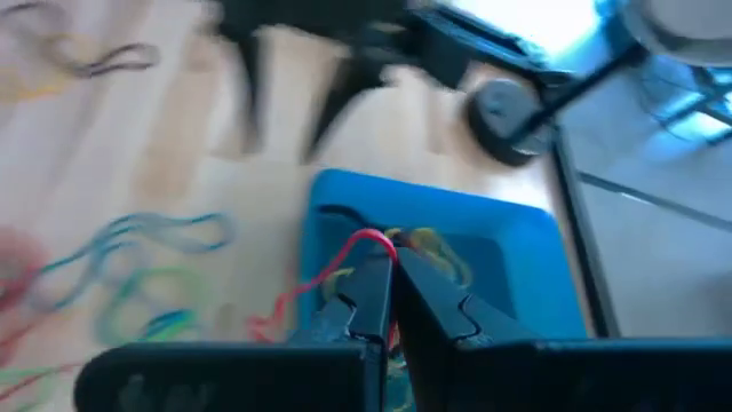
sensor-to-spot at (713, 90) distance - 2.59 m
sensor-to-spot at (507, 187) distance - 0.47 m
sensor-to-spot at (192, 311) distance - 0.27 m
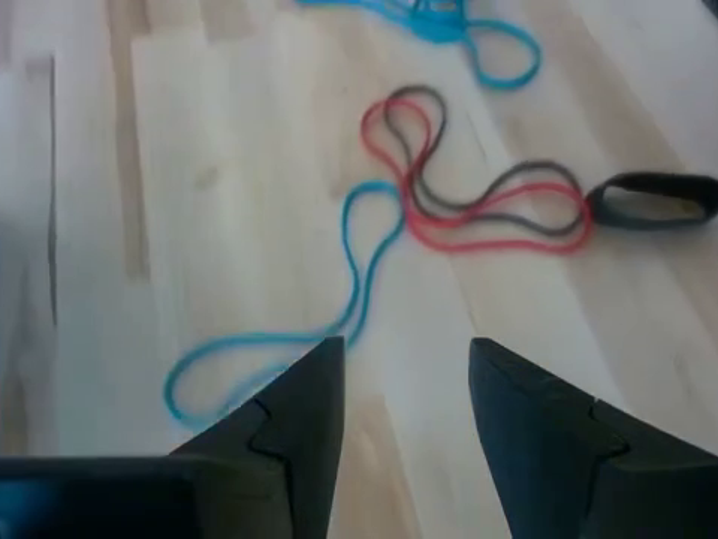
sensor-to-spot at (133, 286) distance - 0.22 m
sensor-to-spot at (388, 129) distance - 0.25 m
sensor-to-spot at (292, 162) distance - 0.24 m
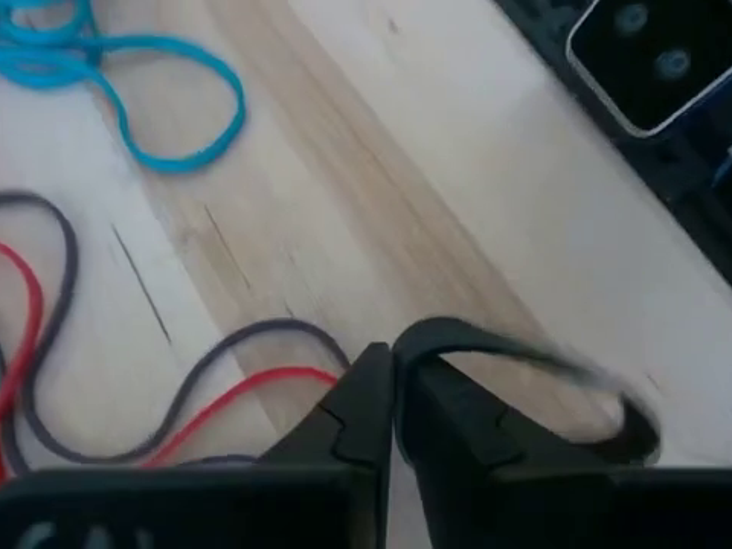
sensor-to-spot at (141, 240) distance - 0.13 m
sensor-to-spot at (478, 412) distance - 0.07 m
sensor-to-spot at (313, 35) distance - 0.16 m
